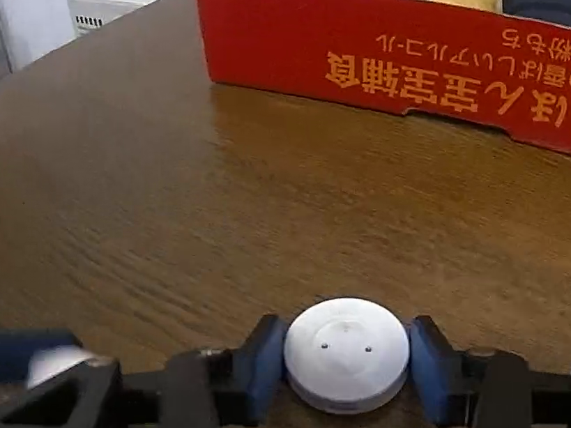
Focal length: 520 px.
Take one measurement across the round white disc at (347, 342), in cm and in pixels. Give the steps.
True size ≈ 3.6 cm
Edges: (347, 297), (347, 415)
Size in pixels = 415 - 297 = 118 px
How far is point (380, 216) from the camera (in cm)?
22.3
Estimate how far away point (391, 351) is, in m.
0.14
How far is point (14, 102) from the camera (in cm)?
33.0
